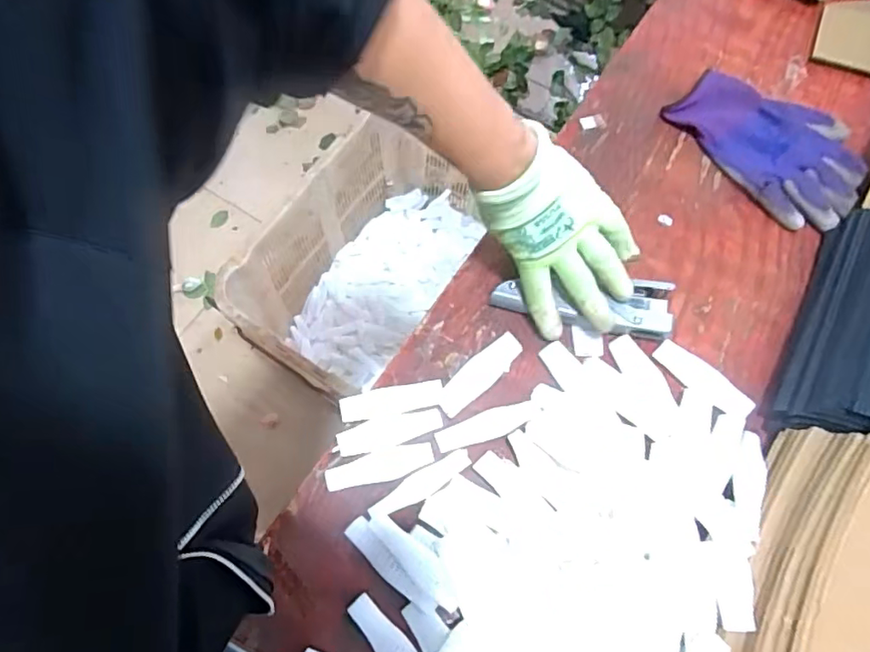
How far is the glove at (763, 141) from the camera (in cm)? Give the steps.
Edges: (700, 77), (850, 212)
Actual span ~ 19.8 cm
Span in the image = sqrt((850 - 700)**2 + (212 - 77)**2) = 202 px
Focal length ~ 570 px
Distance = focal length * actual span / span in the image = 570 * 19.8 / 202 = 55.9 cm
